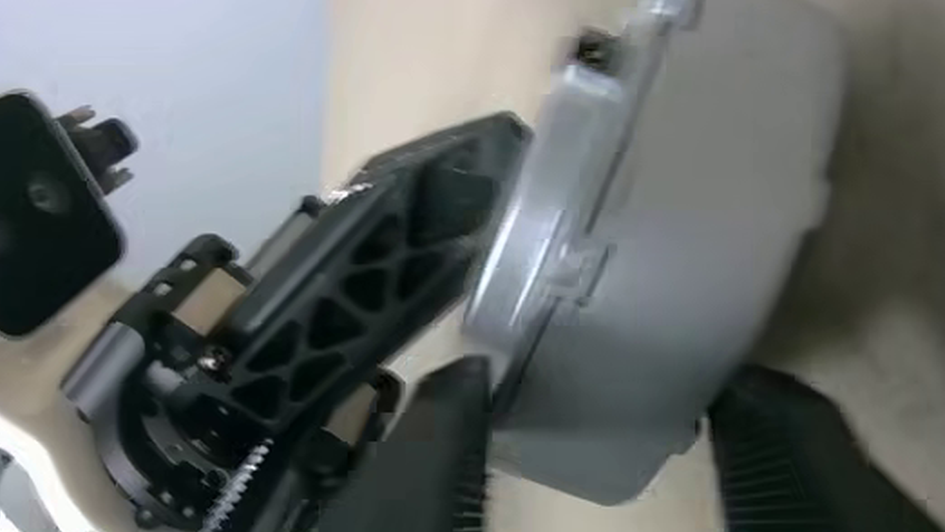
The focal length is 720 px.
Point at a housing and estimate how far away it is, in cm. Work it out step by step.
Pixel: (703, 207)
Opposite edges: (520, 174), (779, 290)
Span in the image = sqrt((779 - 520)^2 + (290 - 174)^2) = 284 px
True span: about 3.2 cm
Depth = focal length * true span / span in the image = 720 * 3.2 / 284 = 8.1 cm
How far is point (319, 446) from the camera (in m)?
0.140
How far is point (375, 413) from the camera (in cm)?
15.2
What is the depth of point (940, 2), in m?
0.092
